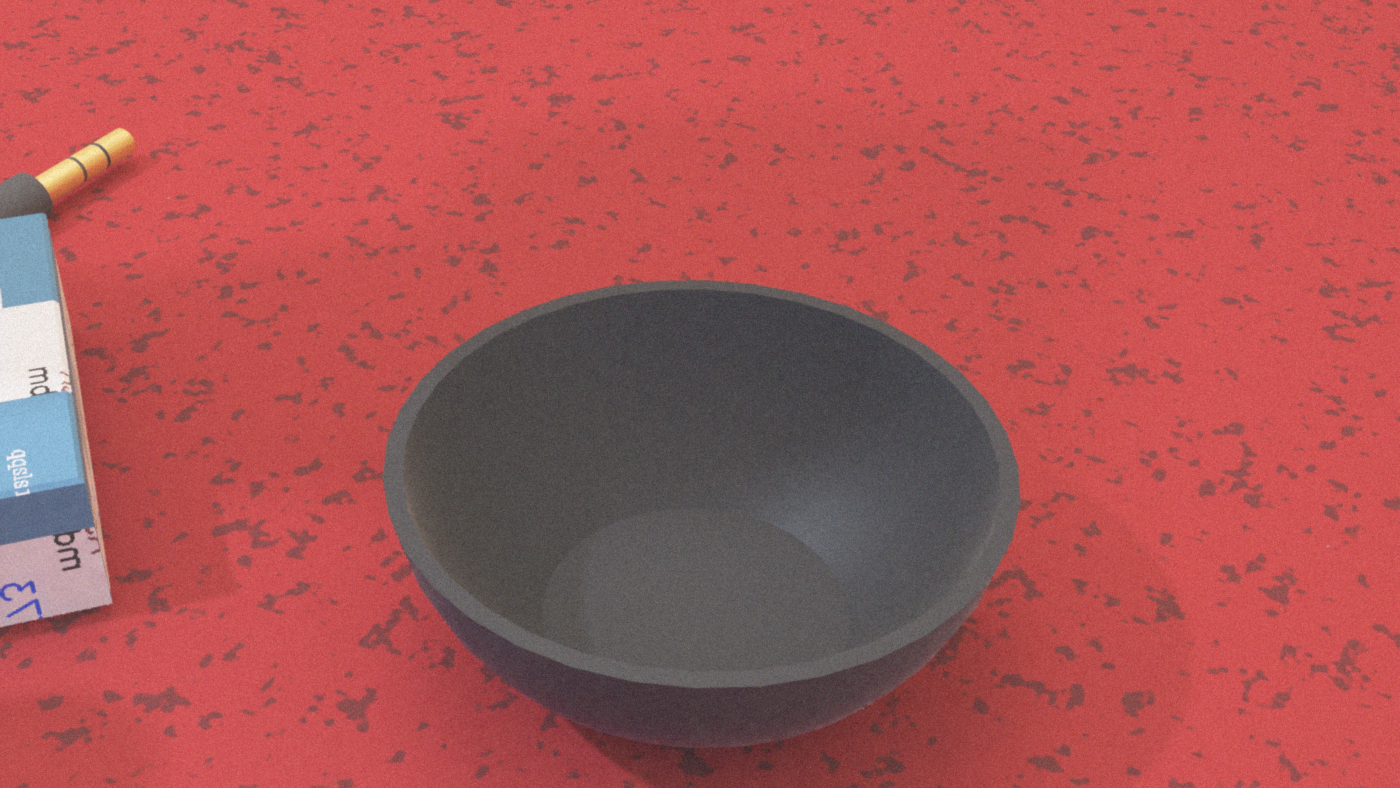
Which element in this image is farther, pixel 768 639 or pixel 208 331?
pixel 208 331

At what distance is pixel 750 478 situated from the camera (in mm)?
317

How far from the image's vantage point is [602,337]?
31.2 centimetres

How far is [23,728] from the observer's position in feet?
0.903

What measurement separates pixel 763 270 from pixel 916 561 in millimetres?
111

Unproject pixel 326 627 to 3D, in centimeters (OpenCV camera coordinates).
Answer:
(-6.2, 3.9, 29.5)

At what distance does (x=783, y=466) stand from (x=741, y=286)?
0.033 metres

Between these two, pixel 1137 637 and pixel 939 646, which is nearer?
pixel 939 646

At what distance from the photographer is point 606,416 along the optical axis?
315mm

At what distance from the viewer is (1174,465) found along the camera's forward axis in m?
0.337

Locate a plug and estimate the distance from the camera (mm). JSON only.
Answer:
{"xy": [62, 176], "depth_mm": 392}

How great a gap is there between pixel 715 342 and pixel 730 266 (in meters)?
0.073

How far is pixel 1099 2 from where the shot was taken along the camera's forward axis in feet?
1.651

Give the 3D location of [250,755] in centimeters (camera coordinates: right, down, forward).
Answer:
(-6.9, 5.6, 27.2)

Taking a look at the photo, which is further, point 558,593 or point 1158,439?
point 1158,439

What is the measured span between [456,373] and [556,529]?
0.034m

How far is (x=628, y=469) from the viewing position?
0.316m

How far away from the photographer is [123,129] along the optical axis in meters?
0.408
